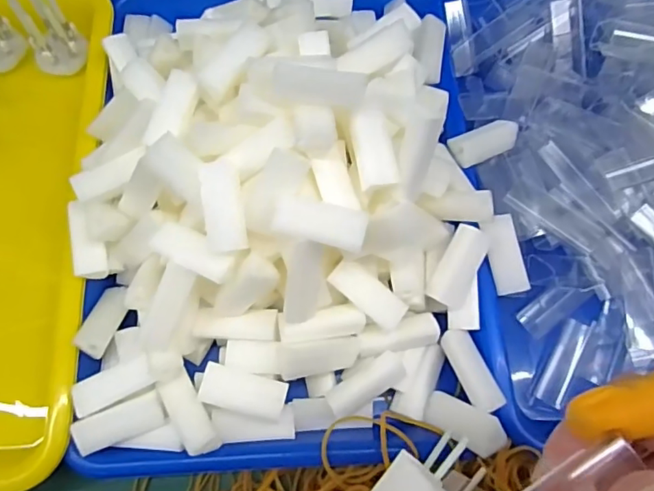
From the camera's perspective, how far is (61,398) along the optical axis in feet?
0.903

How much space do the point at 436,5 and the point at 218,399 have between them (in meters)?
0.312

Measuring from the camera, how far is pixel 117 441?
0.902ft

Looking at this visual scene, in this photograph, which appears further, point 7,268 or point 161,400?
point 7,268

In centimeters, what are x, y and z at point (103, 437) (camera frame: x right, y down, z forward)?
(-11.8, 10.1, 27.4)

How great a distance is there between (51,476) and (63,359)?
5.9 cm

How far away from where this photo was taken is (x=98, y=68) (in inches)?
13.60

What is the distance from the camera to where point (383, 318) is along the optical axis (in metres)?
0.285

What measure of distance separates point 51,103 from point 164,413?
0.901ft

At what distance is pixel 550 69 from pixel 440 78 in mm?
72

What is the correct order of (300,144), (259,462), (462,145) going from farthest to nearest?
(462,145)
(259,462)
(300,144)

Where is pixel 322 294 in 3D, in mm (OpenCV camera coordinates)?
(-2, 26, 280)

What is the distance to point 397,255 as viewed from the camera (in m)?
0.286

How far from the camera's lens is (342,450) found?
27.9 cm

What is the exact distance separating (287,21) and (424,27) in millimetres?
111

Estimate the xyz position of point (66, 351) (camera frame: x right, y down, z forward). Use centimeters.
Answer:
(-14.4, 5.8, 28.4)

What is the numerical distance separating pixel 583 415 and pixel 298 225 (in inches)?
5.59

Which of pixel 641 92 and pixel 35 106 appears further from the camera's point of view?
pixel 35 106

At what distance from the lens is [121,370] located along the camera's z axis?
0.286m

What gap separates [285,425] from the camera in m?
0.290

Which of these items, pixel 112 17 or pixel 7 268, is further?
pixel 7 268

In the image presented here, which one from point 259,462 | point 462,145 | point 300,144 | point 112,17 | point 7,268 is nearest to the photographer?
point 300,144

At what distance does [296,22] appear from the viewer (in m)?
0.298
